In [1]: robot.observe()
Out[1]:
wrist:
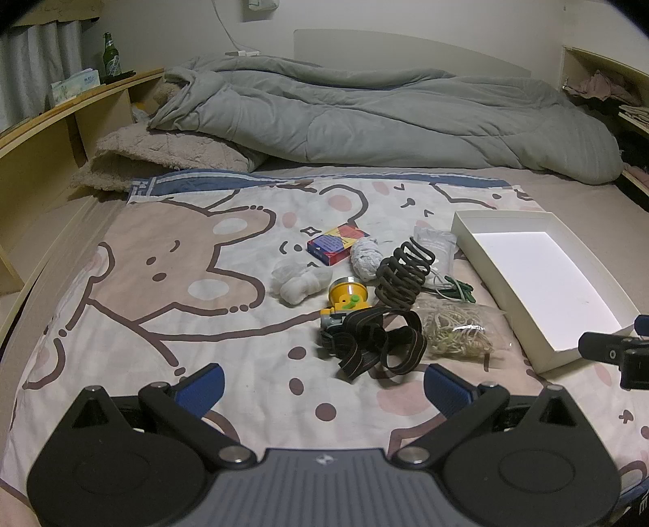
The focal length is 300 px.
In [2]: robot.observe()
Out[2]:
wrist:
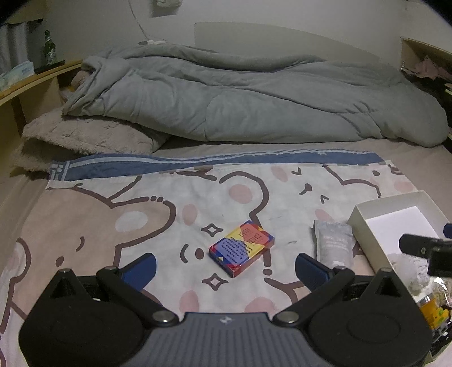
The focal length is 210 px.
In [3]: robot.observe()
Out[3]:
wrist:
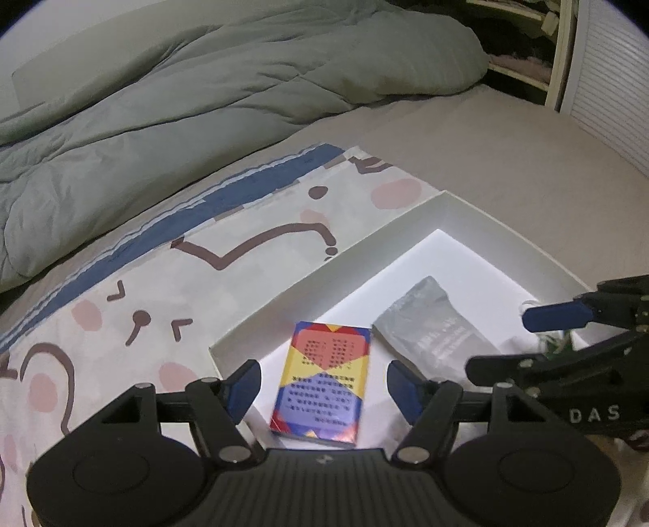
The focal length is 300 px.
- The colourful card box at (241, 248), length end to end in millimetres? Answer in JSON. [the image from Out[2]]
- {"estimate_mm": 95}
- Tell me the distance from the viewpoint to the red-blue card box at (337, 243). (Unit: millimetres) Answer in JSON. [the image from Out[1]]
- {"estimate_mm": 491}
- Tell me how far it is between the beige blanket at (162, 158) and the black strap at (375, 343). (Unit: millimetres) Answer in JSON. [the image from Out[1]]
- {"estimate_mm": 636}
